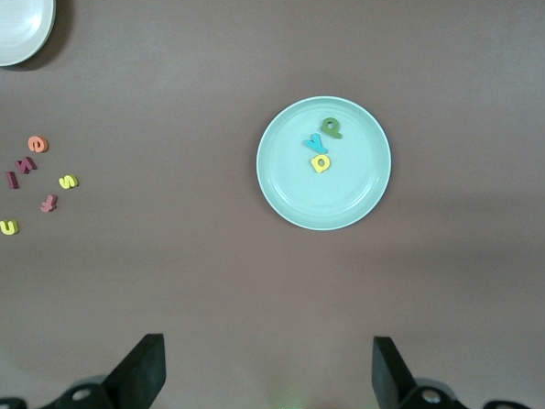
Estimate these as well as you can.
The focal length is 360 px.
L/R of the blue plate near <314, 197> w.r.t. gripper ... right
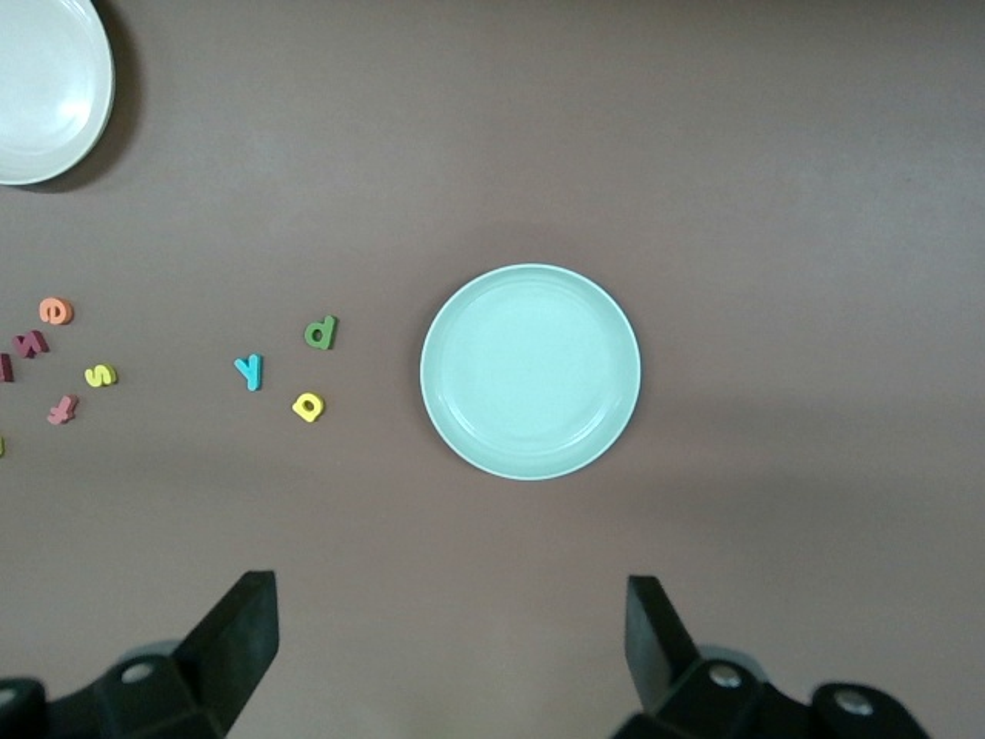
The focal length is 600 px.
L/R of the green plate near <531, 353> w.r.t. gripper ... right
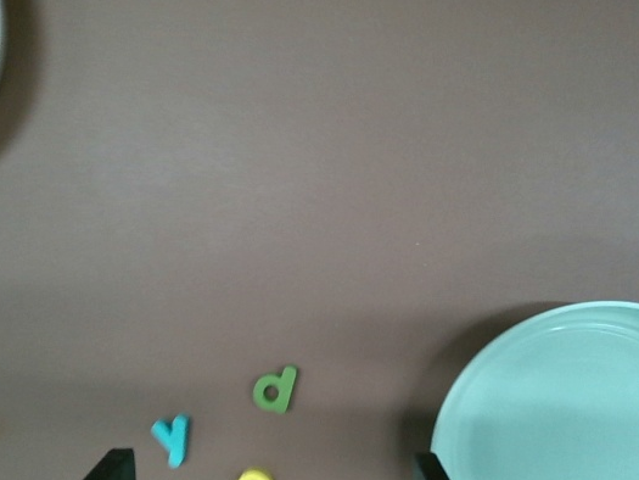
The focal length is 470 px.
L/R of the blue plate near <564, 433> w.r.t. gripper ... right
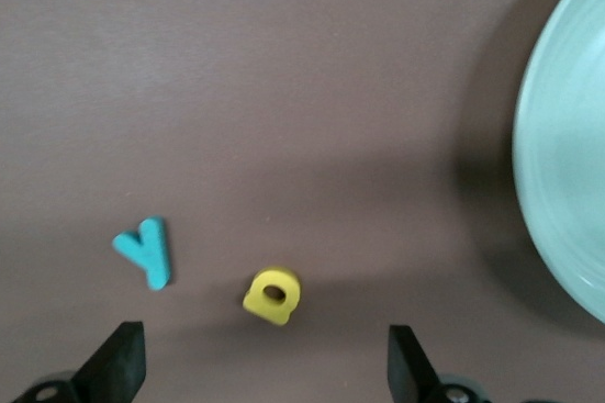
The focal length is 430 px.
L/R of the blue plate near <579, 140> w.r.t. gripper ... right
